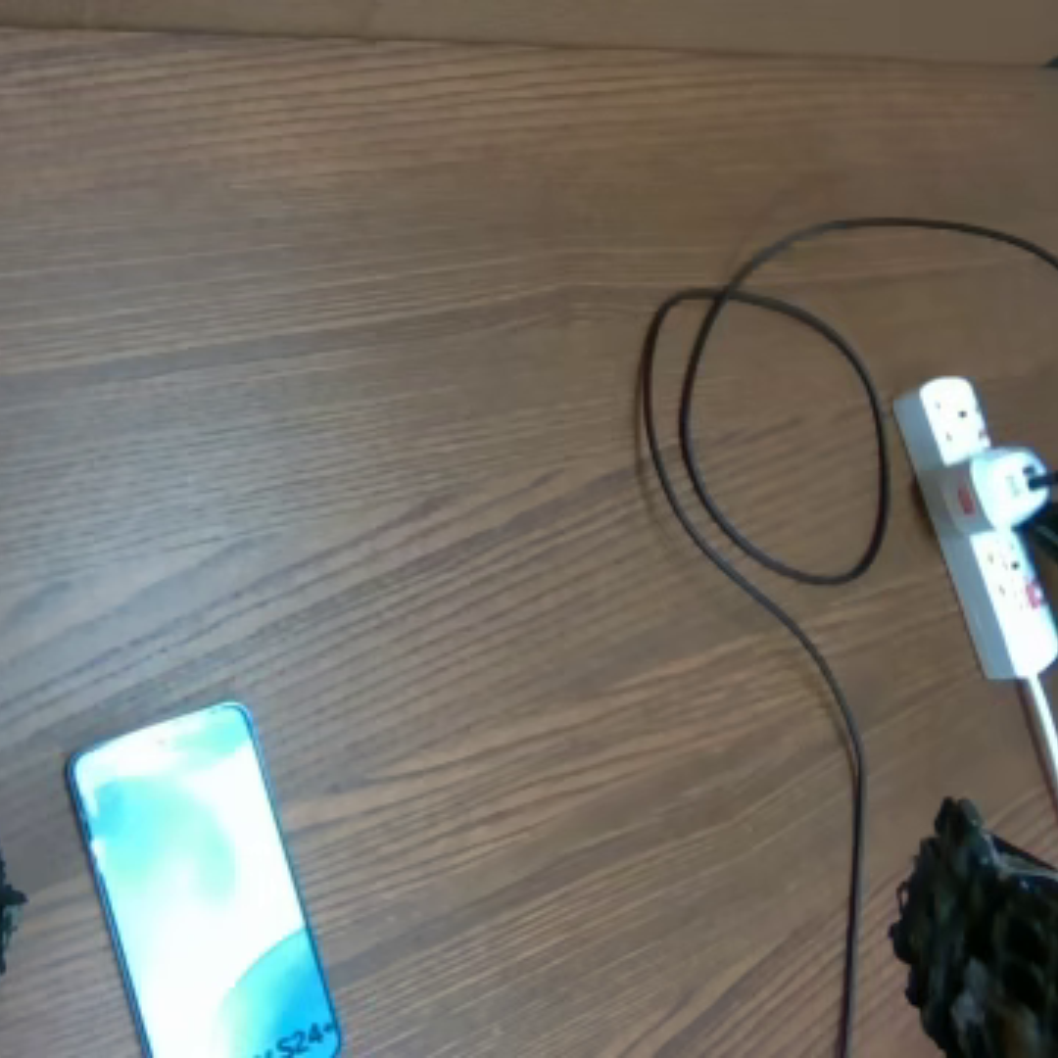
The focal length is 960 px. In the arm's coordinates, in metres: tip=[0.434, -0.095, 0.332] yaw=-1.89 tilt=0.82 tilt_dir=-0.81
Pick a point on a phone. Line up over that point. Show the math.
Phone: pixel (218, 956)
Going straight down, the gripper lands at: (93, 788)
Gap right in the image ≈ 0.055 m
Gap up in the image ≈ -0.067 m
Image right, in the arm's axes = (cos(yaw), sin(yaw)) = (cos(-1.89), sin(-1.89)) = (-0.314, -0.949)
Image up, in the arm's axes = (-sin(yaw), cos(yaw)) = (0.949, -0.314)
Move = gap right * image right + gap up * image up = 0.055 * (-0.314, -0.949) + (-0.067) * (0.949, -0.314) = (-0.081, -0.031) m
Goal = tip + move = (0.434, -0.095) + (-0.081, -0.031) = (0.353, -0.126) m
Length of the move = sqrt((-0.081)^2 + (-0.031)^2) = 0.087 m
Lined up already (within 0.02 m)? 0.087 >= 0.02, so no
